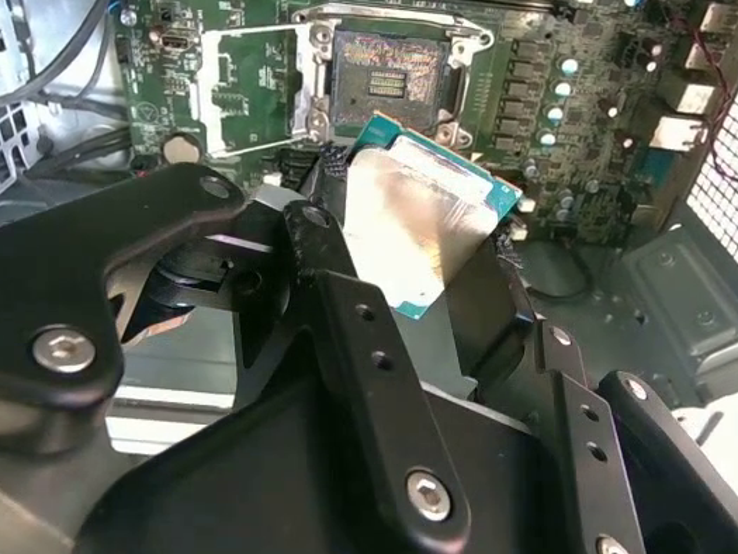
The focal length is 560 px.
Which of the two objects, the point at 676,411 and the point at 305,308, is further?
the point at 676,411

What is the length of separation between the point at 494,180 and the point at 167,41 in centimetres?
20.9

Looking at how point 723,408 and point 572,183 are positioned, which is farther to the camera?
point 572,183

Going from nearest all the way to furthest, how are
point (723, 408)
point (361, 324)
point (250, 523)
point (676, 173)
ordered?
point (250, 523), point (361, 324), point (723, 408), point (676, 173)

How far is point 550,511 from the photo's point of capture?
0.246 feet

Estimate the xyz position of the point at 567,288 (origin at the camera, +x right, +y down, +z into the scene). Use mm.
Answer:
(113, 7, 319)

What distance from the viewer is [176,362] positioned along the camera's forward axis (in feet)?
0.799

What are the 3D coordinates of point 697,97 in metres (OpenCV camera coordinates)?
(0.161, -0.088, 0.266)

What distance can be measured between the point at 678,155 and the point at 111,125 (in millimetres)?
325

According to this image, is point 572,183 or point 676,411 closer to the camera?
point 676,411

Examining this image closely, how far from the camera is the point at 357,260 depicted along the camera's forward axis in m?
0.151

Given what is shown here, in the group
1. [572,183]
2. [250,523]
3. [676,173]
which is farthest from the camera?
[572,183]

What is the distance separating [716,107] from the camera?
268 mm

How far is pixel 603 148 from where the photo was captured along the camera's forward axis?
1.028ft

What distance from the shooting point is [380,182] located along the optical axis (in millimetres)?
136

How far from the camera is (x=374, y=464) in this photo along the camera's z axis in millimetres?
63

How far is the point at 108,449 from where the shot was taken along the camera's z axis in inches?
2.52

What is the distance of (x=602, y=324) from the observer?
298 millimetres

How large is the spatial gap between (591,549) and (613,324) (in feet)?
0.827

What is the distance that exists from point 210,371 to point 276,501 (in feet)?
0.610

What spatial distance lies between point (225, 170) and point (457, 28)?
0.153m

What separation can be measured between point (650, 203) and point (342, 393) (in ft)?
0.968

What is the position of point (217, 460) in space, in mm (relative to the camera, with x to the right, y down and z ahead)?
(-17, 20, 63)
